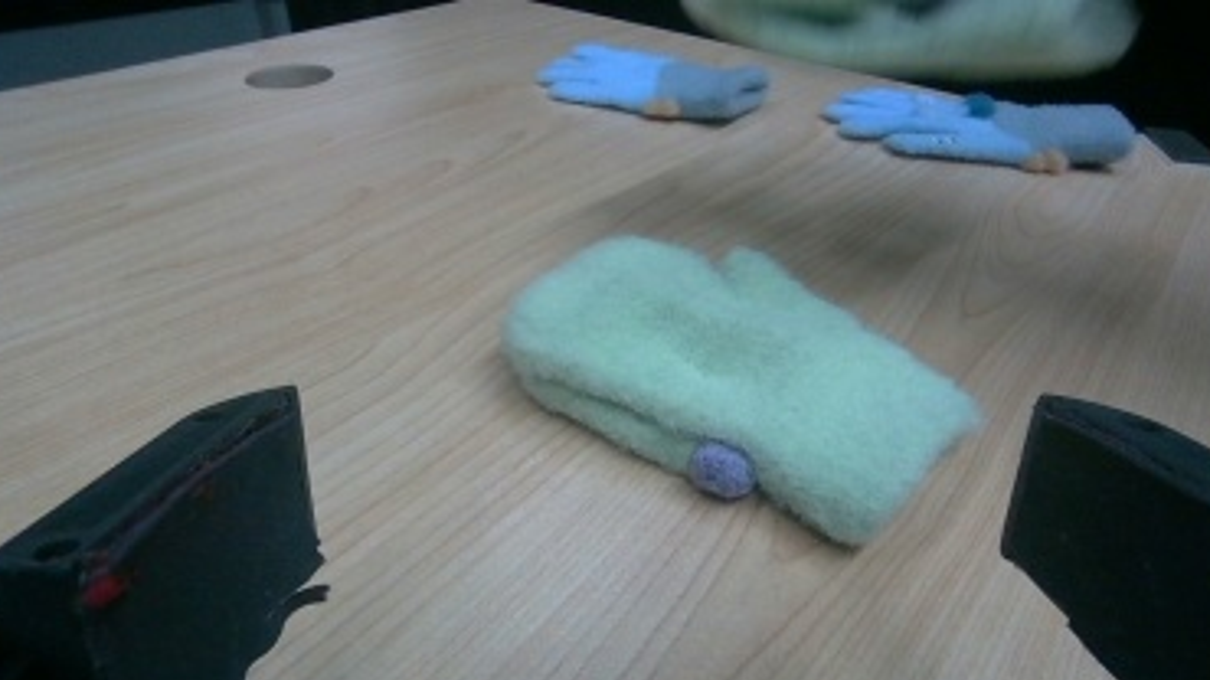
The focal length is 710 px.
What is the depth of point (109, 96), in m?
0.380
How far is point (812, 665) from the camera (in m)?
0.136
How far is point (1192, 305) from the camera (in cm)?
24.4
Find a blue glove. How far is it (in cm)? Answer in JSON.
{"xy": [629, 80], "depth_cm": 38.5}
